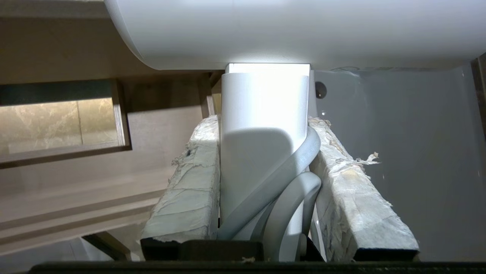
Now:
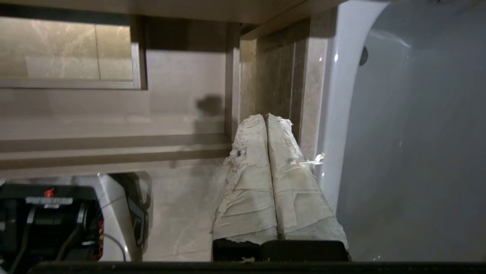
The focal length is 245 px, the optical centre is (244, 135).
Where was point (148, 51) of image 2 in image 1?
[129, 114]
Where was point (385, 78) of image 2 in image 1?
[346, 106]
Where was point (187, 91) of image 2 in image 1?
[169, 145]
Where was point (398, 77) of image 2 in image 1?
[358, 103]
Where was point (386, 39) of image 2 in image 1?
[337, 74]
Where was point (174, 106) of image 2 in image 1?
[159, 161]
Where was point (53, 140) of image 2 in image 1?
[35, 217]
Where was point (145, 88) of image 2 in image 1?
[130, 147]
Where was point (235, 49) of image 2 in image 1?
[208, 97]
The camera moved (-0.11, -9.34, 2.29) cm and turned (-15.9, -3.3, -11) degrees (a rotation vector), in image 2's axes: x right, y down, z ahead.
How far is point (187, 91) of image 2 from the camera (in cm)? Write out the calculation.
In image 1: (169, 145)
Lens distortion: small
Without the rotation = (169, 145) rotated by (15.9, 3.3, 11) degrees = (188, 63)
Shift in y = 63 - 91 = -28 px
Pixels from centre = 63 - 135 = -72 px
Depth = (focal length * move down - pixels from centre * move ahead) / shift = (245 * (-9.34) - (-72) * 2.29) / (-28) = (-2288.3 - (-164.88)) / (-28) = -2123.42 / (-28) = 75.8 cm
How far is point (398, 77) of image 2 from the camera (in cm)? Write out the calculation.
In image 1: (358, 103)
Lens distortion: small
Without the rotation = (358, 103) rotated by (15.9, 3.3, 11) degrees = (395, 55)
Shift in y = 55 - 77 = -22 px
Pixels from centre = 55 - 135 = -80 px
Depth = (focal length * move down - pixels from centre * move ahead) / shift = (245 * (-9.34) - (-80) * 2.29) / (-22) = (-2288.3 - (-183.2)) / (-22) = -2105.1 / (-22) = 95.7 cm
